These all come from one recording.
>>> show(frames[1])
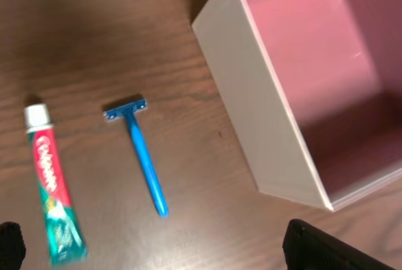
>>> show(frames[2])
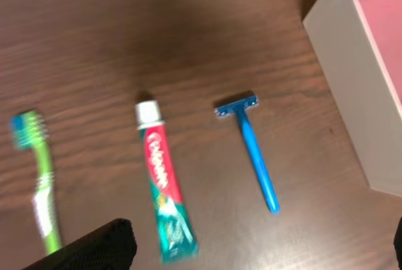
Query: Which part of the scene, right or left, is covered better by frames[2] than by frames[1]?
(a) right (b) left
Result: b
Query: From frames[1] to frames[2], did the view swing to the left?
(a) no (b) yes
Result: b
